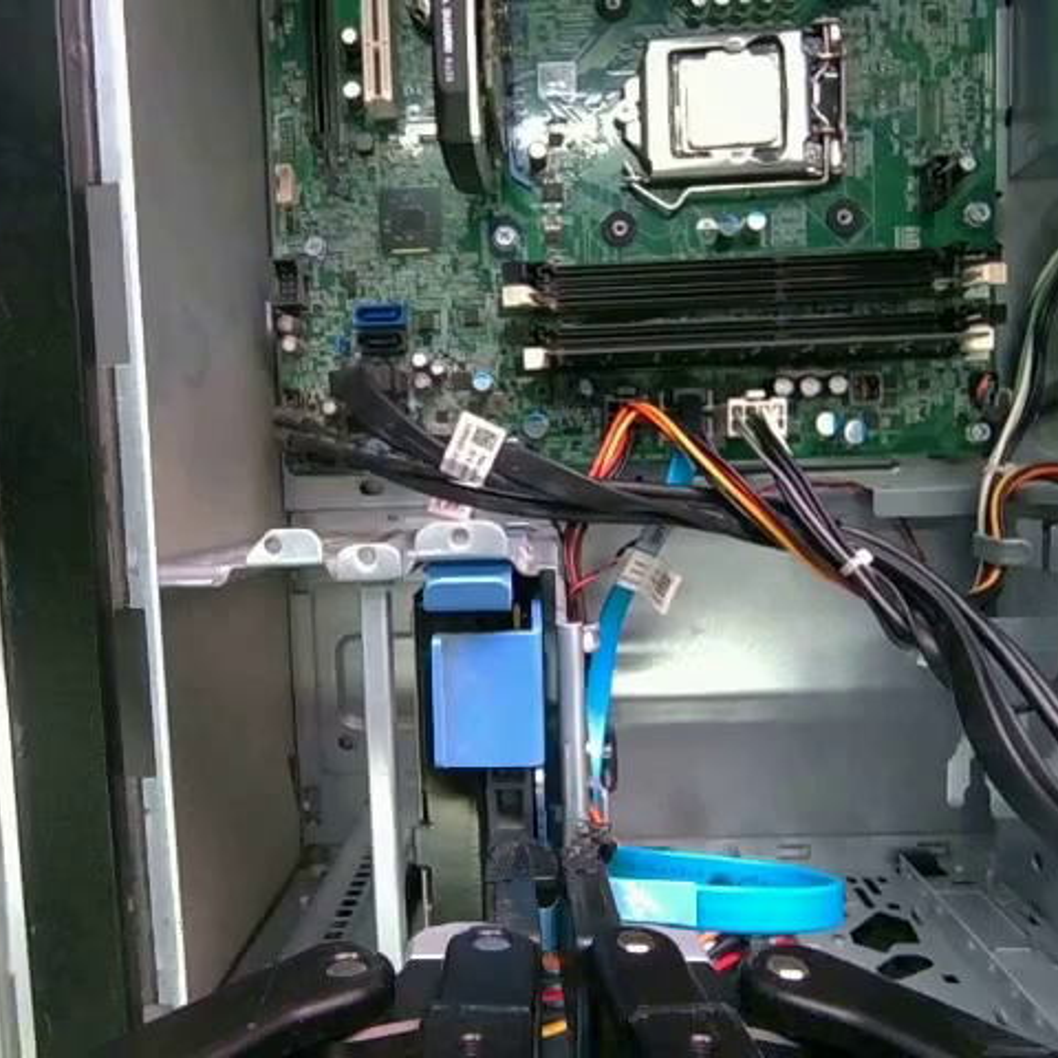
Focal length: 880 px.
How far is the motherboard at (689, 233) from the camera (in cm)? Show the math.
Real span ≈ 24.4 cm
Opposite edges: (274, 233), (995, 233)
Apparent span = 995 − 274 = 721 px
Depth = focal length × real span / apparent span = 880 × 24.4 / 721 = 29.8 cm
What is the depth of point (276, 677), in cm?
30.6
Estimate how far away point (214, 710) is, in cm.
24.4
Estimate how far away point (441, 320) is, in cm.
30.2
